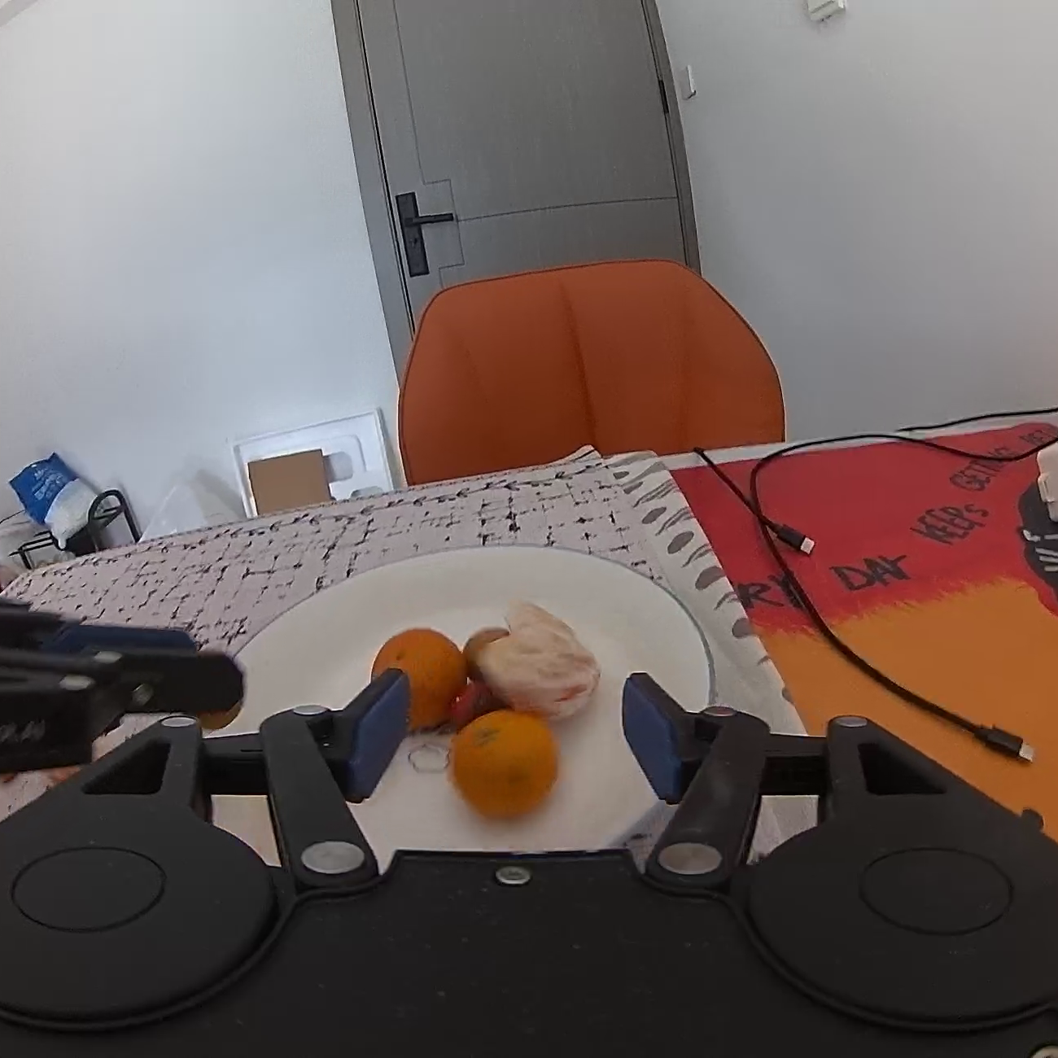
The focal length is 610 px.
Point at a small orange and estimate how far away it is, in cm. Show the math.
Position in the image: (506, 754)
Edge pixels: (452, 764), (557, 764)
Apparent size = 557 − 452 = 105 px
Physical size ≈ 3.5 cm
Distance = focal length × physical size ÷ apparent size = 610 × 3.5 ÷ 105 = 20.3 cm
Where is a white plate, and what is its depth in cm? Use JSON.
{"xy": [316, 655], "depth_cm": 27.8}
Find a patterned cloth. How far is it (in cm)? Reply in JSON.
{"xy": [221, 582], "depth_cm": 40.9}
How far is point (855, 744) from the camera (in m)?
0.077
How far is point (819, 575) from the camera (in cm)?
31.6
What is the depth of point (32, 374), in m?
1.522
